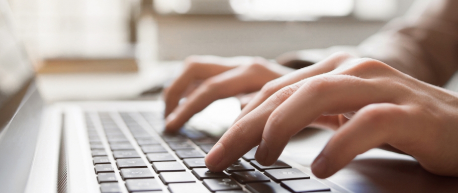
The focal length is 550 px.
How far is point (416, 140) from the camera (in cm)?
20.9
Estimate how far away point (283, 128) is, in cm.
21.1
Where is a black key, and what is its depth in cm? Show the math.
Pixel: (285, 174)
Endpoints: (264, 173), (309, 176)
Size in the image = √((309 − 264)² + (176 − 173)²) = 45 px
Physical size ≈ 1.8 cm
Depth = focal length × physical size ÷ size in the image = 550 × 1.8 ÷ 45 = 22.0 cm
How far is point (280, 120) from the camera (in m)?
0.211
